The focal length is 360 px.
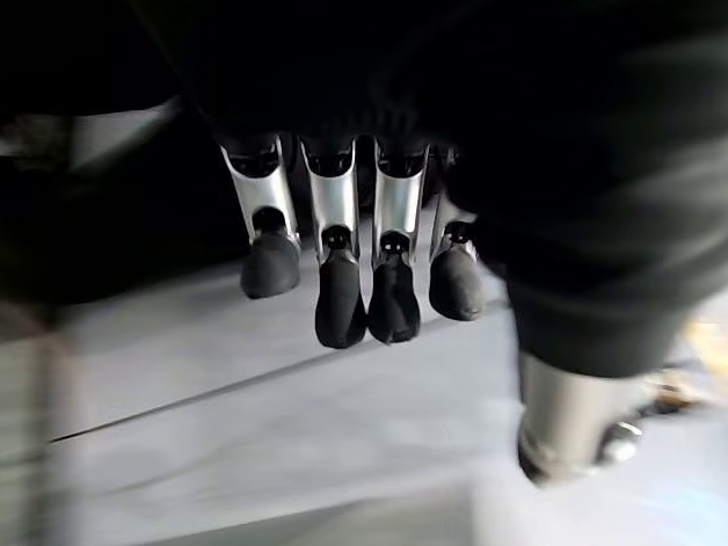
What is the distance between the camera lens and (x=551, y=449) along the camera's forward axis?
104mm

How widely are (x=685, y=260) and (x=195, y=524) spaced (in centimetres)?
64.5

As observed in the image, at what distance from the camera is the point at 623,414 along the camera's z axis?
0.316 ft

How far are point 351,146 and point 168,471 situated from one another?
24.08 inches

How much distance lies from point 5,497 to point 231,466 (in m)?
0.417

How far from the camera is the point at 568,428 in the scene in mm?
95

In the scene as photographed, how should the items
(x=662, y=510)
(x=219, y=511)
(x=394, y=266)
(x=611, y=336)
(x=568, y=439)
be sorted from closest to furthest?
(x=611, y=336)
(x=568, y=439)
(x=394, y=266)
(x=662, y=510)
(x=219, y=511)

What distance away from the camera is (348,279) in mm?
133

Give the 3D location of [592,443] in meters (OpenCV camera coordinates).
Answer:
(0.063, 0.047, 0.096)

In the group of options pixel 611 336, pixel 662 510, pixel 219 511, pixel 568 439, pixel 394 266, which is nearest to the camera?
pixel 611 336

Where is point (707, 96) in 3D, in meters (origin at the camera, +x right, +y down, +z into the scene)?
(0.044, -0.023, 0.047)

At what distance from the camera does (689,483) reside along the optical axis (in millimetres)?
400

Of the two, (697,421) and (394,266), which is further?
(697,421)

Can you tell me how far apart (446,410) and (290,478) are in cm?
23.9

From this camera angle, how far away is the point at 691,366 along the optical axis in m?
0.443

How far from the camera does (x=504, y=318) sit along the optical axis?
1.692ft

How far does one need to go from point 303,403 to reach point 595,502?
39.6 centimetres

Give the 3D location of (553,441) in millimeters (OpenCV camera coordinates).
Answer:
(55, 49, 101)

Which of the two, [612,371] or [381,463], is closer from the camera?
[612,371]

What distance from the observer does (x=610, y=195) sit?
5.6cm

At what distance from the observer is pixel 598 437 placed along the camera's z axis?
9.4cm

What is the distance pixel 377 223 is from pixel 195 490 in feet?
1.873

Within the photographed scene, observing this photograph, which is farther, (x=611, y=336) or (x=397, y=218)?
(x=397, y=218)
